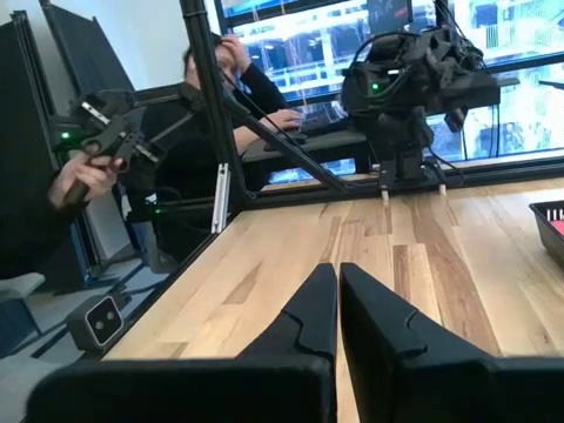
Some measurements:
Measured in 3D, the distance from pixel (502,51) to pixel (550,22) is 0.40 m.
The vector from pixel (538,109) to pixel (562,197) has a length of 3.16 m.
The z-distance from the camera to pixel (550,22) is 3.04 m.
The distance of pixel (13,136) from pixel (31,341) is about 1.37 m.
